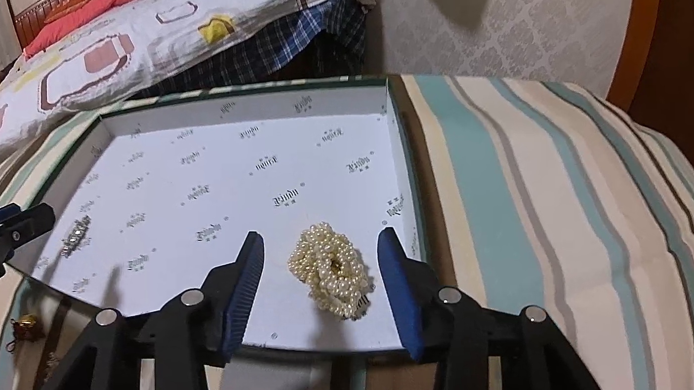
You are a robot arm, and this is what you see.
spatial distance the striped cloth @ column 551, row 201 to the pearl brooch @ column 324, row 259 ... 17.4 cm.
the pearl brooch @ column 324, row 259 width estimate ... 3.3 cm.
